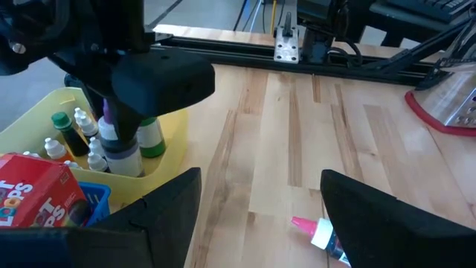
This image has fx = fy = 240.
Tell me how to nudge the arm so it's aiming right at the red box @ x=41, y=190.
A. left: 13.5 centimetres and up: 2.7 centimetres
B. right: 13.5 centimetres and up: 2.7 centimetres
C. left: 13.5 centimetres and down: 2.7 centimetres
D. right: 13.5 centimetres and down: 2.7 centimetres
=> C. left: 13.5 centimetres and down: 2.7 centimetres
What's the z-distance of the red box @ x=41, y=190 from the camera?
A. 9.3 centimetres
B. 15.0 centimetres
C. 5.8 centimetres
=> B. 15.0 centimetres
